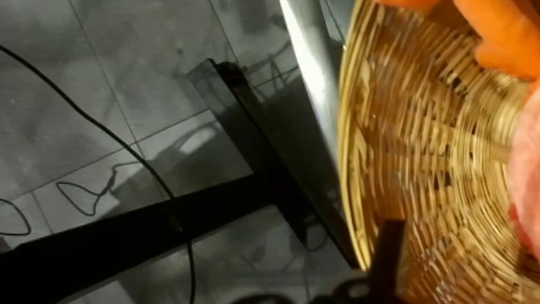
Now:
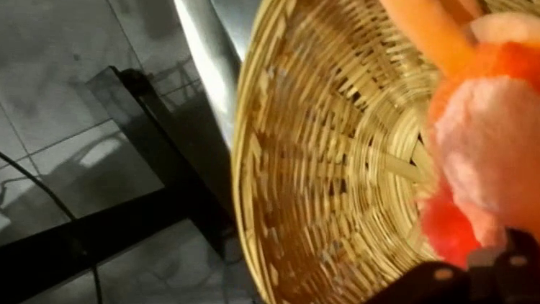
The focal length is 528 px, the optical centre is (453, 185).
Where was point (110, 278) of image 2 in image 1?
[202, 259]
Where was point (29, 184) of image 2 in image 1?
[136, 169]
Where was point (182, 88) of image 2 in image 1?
[272, 80]
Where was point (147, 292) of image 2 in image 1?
[234, 274]
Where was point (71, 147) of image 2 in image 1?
[172, 135]
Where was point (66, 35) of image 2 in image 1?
[172, 30]
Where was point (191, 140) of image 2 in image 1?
[278, 130]
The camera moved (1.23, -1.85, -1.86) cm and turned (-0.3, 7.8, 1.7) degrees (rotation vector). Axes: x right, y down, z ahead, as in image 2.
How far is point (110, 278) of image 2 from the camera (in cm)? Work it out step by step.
Same point in image 1: (202, 259)
Lens distortion: small
Corrected for the turn = (202, 259) rotated by (0.3, -7.8, -1.7) degrees = (110, 271)
Disparity in y = 271 - 278 = -7 px, too small to triangulate
Depth ≈ 116.2 cm
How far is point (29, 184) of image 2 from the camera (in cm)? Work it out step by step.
Same point in image 1: (136, 169)
Lens distortion: small
Corrected for the turn = (136, 169) rotated by (0.3, -7.8, -1.7) degrees = (28, 176)
Disparity in y = 176 - 184 = -8 px, too small to triangulate
Depth ≈ 113.0 cm
